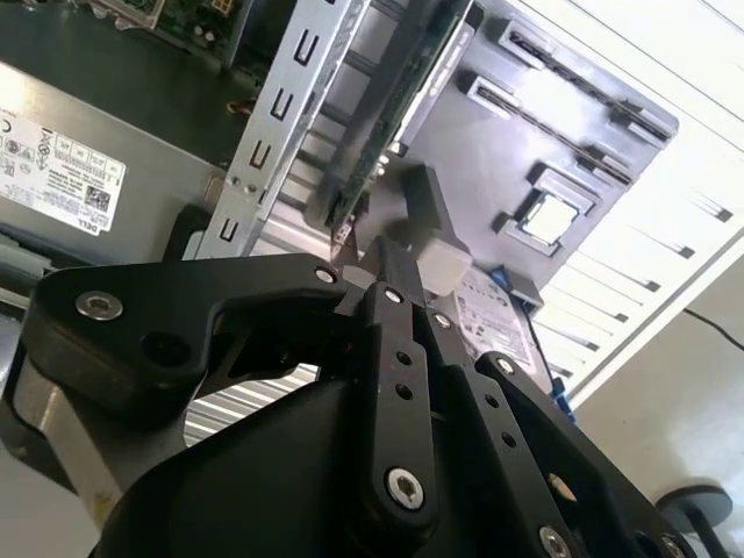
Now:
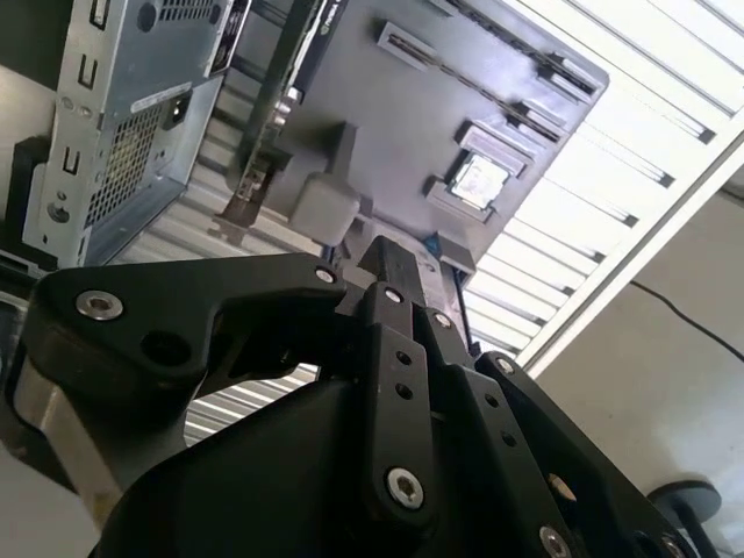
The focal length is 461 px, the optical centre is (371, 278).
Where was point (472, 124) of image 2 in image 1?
[546, 167]
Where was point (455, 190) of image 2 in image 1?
[525, 227]
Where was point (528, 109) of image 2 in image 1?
[602, 154]
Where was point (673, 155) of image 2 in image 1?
[734, 192]
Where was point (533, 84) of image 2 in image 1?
[605, 129]
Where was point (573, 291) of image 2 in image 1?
[627, 318]
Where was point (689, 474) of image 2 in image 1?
[700, 479]
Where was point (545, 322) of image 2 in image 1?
[598, 347]
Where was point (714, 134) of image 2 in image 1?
out of view
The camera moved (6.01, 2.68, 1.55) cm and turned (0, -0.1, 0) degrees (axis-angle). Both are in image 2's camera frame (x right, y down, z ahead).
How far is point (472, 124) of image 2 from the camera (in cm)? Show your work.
Match in image 1: (546, 167)
Lens distortion: small
With the camera's turn undone = (546, 167) rotated by (0, 0.1, 0) degrees = (547, 167)
Parallax in x = 547 − 472 = 75 px
Pixels from centre = 547 − 371 = 176 px
Depth = (focal length × move right − pixels from centre × move ahead) / parallax = (461 × 6.01 − 176 × 1.55) / 75 = (2770.61 − 272.8) / 75 = 2497.81 / 75 = 33.3 cm
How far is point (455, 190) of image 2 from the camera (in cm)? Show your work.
Match in image 1: (525, 227)
Lens distortion: small
With the camera's turn undone = (525, 227) rotated by (0, 0.1, 0) degrees = (526, 227)
Parallax in x = 526 − 455 = 71 px
Pixels from centre = 526 − 371 = 155 px
Depth = (focal length × move right − pixels from centre × move ahead) / parallax = (461 × 6.01 − 155 × 1.55) / 71 = (2770.61 − 240.25) / 71 = 2530.36 / 71 = 35.6 cm
